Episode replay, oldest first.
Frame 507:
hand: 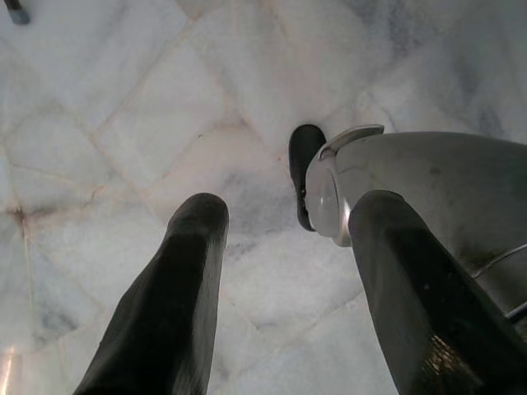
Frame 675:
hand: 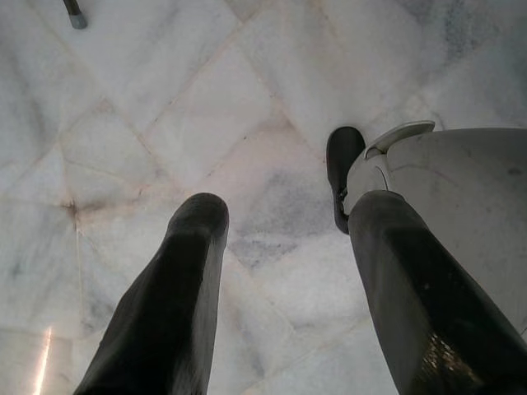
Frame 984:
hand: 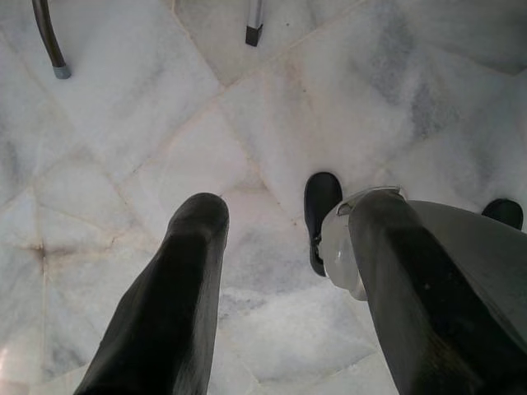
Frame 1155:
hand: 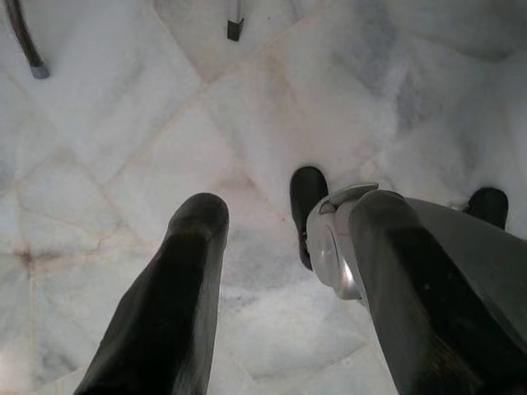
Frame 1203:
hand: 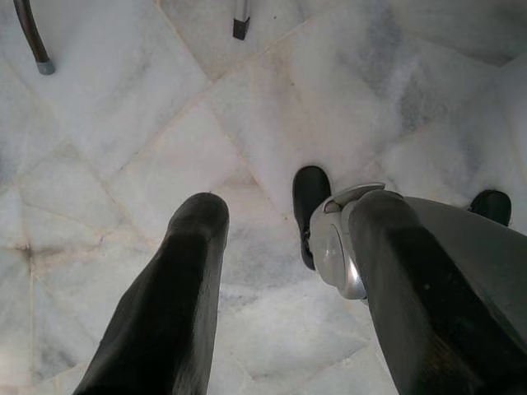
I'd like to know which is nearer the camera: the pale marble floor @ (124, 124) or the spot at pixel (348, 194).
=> Between the pale marble floor @ (124, 124) and the spot at pixel (348, 194), the one that comes first in depth is the spot at pixel (348, 194).
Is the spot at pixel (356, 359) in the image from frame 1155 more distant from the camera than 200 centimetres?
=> No
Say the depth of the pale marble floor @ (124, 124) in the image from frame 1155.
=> The camera depth at the pale marble floor @ (124, 124) in the image from frame 1155 is 59.2 centimetres.
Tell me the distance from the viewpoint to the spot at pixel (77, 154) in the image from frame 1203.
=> The distance from the camera to the spot at pixel (77, 154) in the image from frame 1203 comes out to 60.7 centimetres.
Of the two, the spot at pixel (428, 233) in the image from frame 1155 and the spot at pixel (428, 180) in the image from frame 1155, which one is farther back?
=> Between the spot at pixel (428, 233) in the image from frame 1155 and the spot at pixel (428, 180) in the image from frame 1155, the object deeper in the scene is the spot at pixel (428, 180) in the image from frame 1155.
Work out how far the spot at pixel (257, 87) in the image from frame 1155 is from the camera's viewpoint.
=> The spot at pixel (257, 87) in the image from frame 1155 is at a depth of 57.5 centimetres.
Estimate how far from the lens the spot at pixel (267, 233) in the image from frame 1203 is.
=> Measured from the camera, the spot at pixel (267, 233) in the image from frame 1203 is 61.3 centimetres away.
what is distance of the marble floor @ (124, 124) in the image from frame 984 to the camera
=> The marble floor @ (124, 124) in the image from frame 984 is at a depth of 60.6 centimetres.
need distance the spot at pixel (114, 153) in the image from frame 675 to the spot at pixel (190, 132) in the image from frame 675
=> The actual distance between the spot at pixel (114, 153) in the image from frame 675 and the spot at pixel (190, 132) in the image from frame 675 is close to 15.7 centimetres.
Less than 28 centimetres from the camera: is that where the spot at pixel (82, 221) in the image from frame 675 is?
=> No
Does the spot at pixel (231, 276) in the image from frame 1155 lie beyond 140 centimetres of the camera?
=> No
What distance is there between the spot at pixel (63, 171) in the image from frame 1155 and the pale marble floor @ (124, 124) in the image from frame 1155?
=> Between the spot at pixel (63, 171) in the image from frame 1155 and the pale marble floor @ (124, 124) in the image from frame 1155, the distance is 14.9 centimetres.
